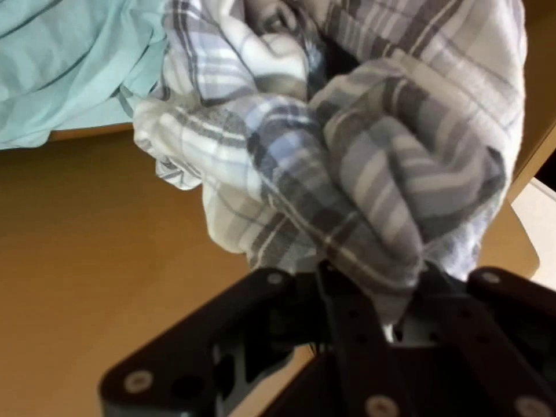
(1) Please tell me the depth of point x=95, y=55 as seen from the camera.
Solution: about 425 mm
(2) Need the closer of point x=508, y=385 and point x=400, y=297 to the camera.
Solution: point x=508, y=385
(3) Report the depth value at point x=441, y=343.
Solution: about 98 mm
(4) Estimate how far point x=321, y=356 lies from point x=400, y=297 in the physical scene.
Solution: about 38 mm
